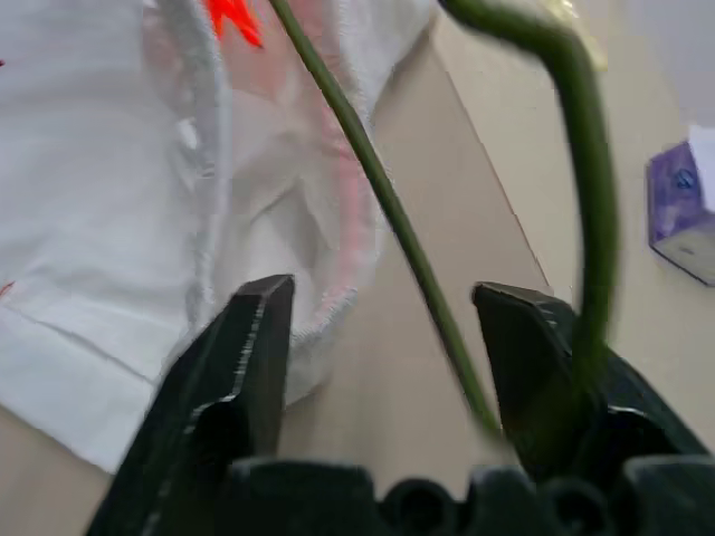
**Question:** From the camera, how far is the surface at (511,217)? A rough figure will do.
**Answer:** 33 cm

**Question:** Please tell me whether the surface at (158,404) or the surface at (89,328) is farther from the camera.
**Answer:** The surface at (89,328)

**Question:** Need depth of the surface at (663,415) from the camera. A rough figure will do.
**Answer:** 6 cm

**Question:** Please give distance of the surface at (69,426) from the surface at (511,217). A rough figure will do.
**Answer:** 30 cm

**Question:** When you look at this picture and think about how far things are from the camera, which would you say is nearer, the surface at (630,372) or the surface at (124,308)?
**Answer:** The surface at (630,372)

